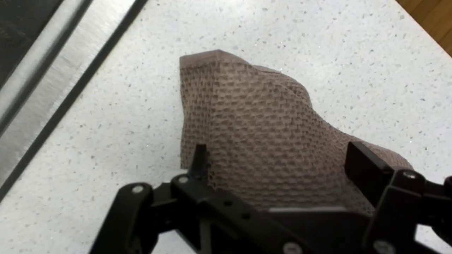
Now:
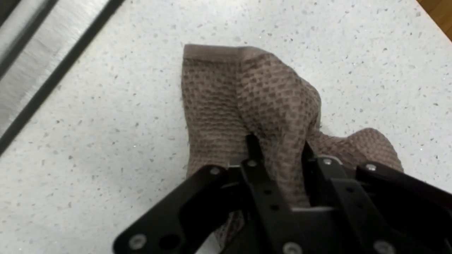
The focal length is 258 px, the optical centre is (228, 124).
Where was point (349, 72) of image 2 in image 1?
[339, 73]
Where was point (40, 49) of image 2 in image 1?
[65, 64]
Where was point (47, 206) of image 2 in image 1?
[73, 200]
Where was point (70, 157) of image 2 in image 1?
[92, 157]
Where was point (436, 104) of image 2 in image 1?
[423, 99]
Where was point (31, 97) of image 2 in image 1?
[58, 105]
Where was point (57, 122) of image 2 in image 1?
[80, 126]
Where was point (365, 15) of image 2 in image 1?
[351, 21]
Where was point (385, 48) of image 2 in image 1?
[371, 50]
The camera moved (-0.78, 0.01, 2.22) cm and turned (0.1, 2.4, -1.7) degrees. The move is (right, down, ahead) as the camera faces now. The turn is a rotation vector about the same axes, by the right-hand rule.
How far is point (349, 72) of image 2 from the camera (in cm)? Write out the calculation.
In image 1: (339, 73)
Lens distortion: small
Corrected for the turn = (339, 73) rotated by (-0.1, -2.4, 1.7) degrees = (328, 77)
Shift in x = 328 − 349 = -21 px
Pixels from centre = 328 − 228 = 100 px
Depth = (focal length × move right − pixels from centre × move ahead) / shift = (258 × (-0.78) − 100 × 2.22) / (-21) = (-201.24 − 222) / (-21) = -423.24 / (-21) = 20.2 cm
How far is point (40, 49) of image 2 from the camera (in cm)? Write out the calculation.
In image 1: (65, 64)
Lens distortion: small
Corrected for the turn = (65, 64) rotated by (-0.1, -2.4, 1.7) degrees = (51, 58)
Shift in x = 51 − 40 = 11 px
Pixels from centre = 51 − 228 = -177 px
Depth = (focal length × move right − pixels from centre × move ahead) / shift = (258 × (-0.78) − (-177) × 2.22) / 11 = (-201.24 − (-392.94)) / 11 = 191.7 / 11 = 17.4 cm
